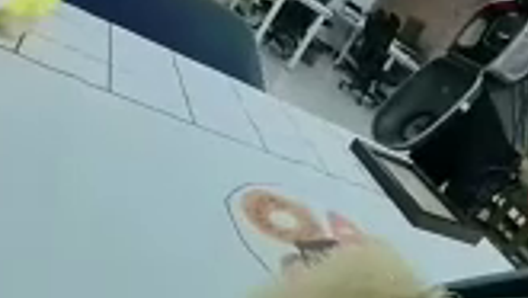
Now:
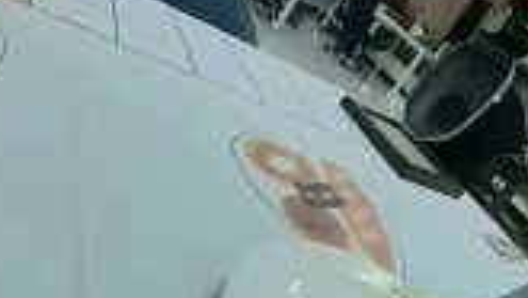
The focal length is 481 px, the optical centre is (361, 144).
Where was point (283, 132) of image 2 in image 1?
[286, 183]
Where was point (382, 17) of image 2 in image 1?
[396, 53]
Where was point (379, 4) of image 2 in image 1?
[393, 41]
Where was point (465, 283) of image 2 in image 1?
out of view
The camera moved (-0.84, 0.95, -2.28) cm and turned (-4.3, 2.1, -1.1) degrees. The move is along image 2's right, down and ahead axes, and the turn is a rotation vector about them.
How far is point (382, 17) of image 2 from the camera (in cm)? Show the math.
Match in image 1: (396, 53)
Lens distortion: small
With the camera's turn undone = (396, 53) rotated by (4.3, -2.1, 1.1) degrees = (381, 16)
Shift in x = 381 - 382 = -1 px, too small to triangulate
Estimated depth ≈ 442.0 cm
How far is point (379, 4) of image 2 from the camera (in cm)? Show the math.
Match in image 1: (393, 41)
Lens distortion: small
With the camera's turn undone = (393, 41) rotated by (4.3, -2.1, 1.1) degrees = (378, 3)
Shift in x = 378 - 379 = -1 px, too small to triangulate
Estimated depth ≈ 444.5 cm
